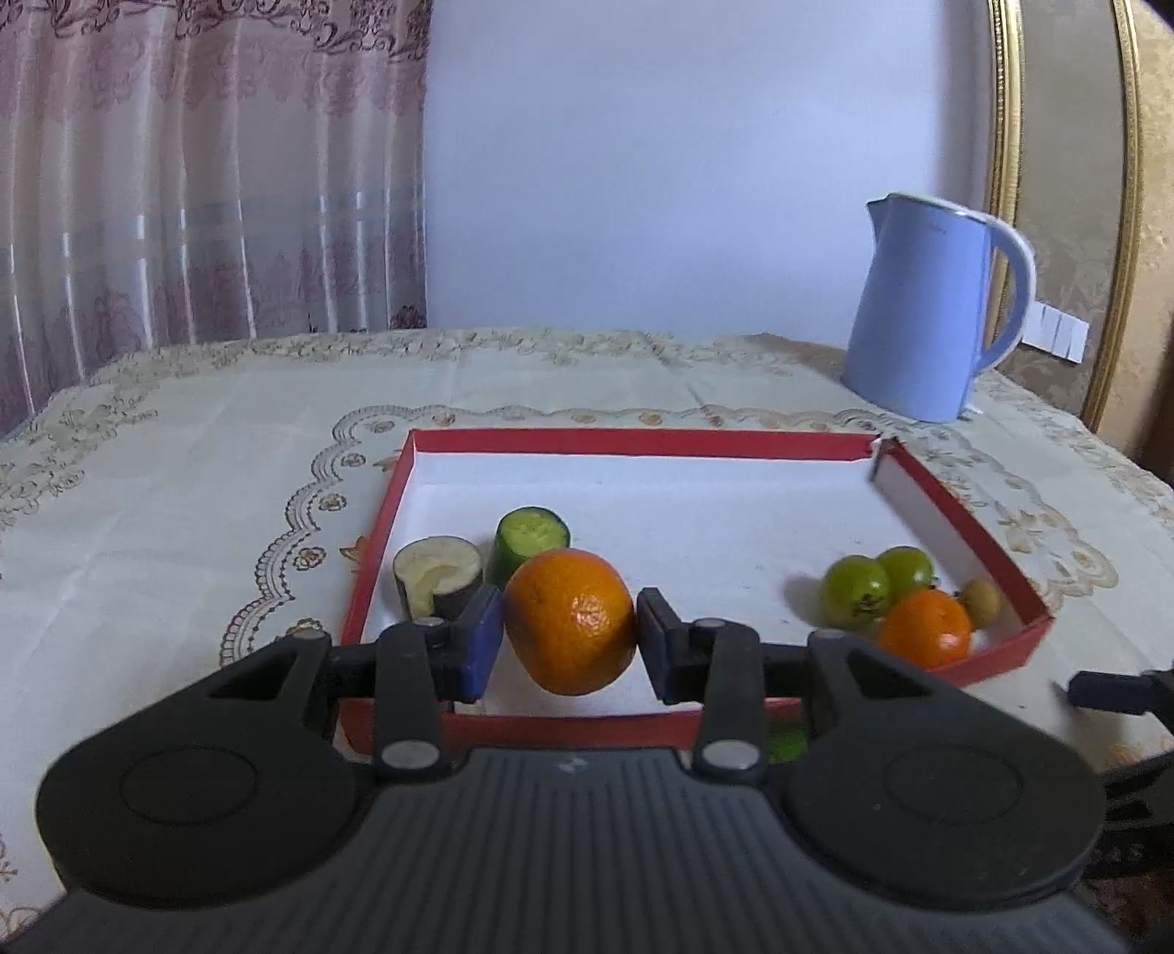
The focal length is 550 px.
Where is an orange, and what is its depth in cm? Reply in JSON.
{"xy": [571, 621], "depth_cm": 13.4}
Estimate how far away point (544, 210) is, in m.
1.103
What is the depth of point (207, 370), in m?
0.465
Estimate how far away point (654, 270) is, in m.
1.102
